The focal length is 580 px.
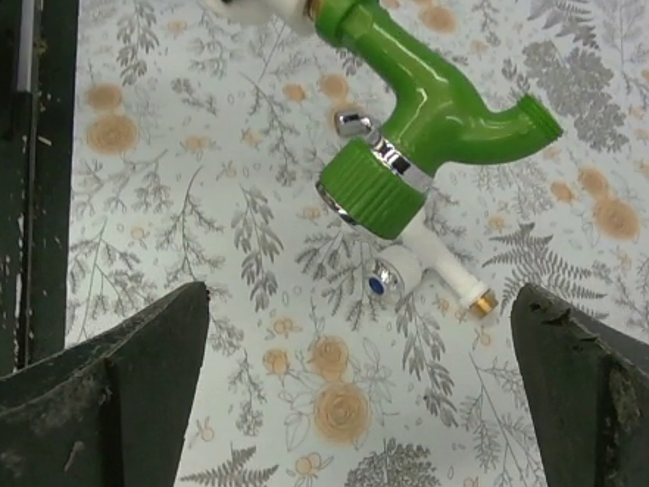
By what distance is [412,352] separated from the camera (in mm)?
431

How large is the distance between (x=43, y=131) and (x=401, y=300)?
0.325 metres

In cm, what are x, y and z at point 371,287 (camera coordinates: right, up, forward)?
(3.6, -3.3, 43.4)

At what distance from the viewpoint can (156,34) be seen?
1.783 feet

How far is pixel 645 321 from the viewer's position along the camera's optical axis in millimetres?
469

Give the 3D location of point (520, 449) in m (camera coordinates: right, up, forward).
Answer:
(0.141, -0.148, 0.407)

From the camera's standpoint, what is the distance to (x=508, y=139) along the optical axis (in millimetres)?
191

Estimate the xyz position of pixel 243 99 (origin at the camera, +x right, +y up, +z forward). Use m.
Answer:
(-0.072, 0.130, 0.521)

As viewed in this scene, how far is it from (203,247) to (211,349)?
3.17 inches

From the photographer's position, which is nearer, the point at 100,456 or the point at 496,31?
the point at 100,456

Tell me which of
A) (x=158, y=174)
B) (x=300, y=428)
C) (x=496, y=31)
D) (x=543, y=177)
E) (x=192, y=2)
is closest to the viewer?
(x=300, y=428)

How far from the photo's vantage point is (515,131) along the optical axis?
0.190 m

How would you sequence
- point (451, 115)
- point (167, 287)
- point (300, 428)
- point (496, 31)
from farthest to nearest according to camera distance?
point (496, 31)
point (167, 287)
point (300, 428)
point (451, 115)

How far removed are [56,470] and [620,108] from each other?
0.636 meters

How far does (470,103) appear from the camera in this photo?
19.4cm

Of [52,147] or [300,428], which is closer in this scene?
[300,428]

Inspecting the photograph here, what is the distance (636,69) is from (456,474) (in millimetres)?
492

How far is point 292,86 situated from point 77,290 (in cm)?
25.8

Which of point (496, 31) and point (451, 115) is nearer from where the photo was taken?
point (451, 115)

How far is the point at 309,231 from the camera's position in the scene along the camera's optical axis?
468 mm

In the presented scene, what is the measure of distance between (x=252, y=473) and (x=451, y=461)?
5.34 inches

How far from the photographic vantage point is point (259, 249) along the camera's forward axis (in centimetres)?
45.5

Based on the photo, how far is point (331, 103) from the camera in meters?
0.533
